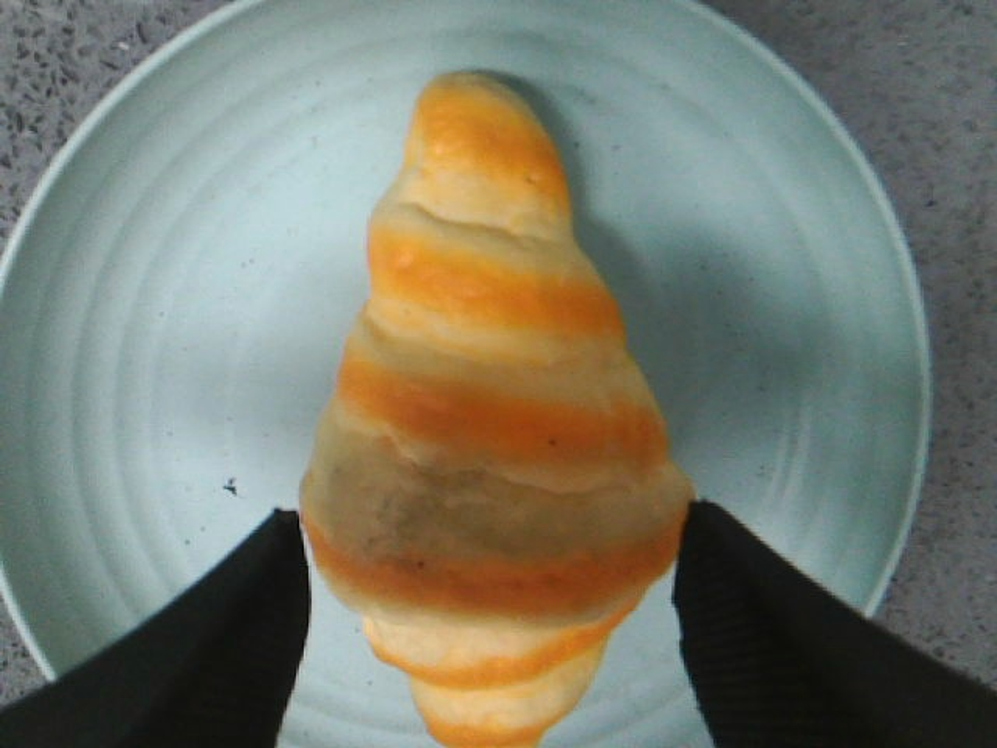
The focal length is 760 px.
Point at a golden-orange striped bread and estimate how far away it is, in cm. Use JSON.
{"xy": [496, 497], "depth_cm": 14.1}
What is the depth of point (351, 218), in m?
0.172
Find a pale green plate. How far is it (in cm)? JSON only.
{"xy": [184, 273], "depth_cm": 16.6}
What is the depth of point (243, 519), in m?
0.180
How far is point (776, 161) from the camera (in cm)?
16.8
